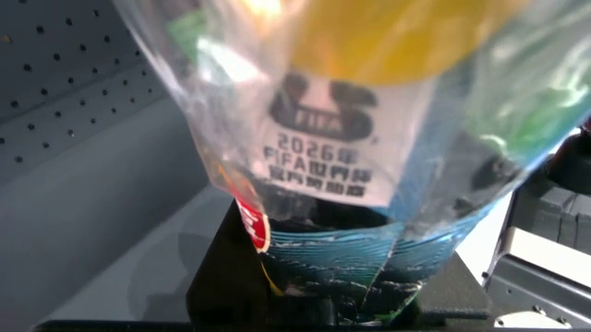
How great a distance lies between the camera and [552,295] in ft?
1.286

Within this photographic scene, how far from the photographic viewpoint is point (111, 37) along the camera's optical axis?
0.305 metres

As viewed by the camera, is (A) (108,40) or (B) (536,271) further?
(B) (536,271)

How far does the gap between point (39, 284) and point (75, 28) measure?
224 mm

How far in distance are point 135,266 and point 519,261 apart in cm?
47.6

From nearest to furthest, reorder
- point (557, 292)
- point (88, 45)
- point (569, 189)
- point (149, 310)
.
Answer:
point (149, 310), point (88, 45), point (557, 292), point (569, 189)

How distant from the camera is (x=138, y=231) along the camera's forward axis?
25.8 cm

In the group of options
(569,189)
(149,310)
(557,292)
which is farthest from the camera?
(569,189)

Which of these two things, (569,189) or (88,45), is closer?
(88,45)

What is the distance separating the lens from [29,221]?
25.1cm

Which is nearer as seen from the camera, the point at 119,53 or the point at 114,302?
the point at 114,302

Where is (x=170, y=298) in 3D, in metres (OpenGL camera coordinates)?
(-0.095, -0.098, -0.227)

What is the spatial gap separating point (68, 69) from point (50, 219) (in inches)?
5.61

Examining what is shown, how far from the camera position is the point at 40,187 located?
0.905 feet

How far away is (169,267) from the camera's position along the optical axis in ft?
0.791

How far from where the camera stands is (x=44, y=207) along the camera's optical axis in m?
0.261

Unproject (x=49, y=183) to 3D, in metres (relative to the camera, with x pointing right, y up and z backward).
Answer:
(-0.231, -0.014, -0.280)

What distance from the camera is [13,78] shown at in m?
0.256

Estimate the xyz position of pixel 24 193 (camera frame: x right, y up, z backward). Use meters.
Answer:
(-0.245, -0.022, -0.270)

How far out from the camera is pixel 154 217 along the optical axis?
10.61 inches

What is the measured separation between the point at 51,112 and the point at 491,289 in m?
0.568

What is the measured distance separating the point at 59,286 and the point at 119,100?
20.7 centimetres

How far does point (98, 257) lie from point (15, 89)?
0.543 ft
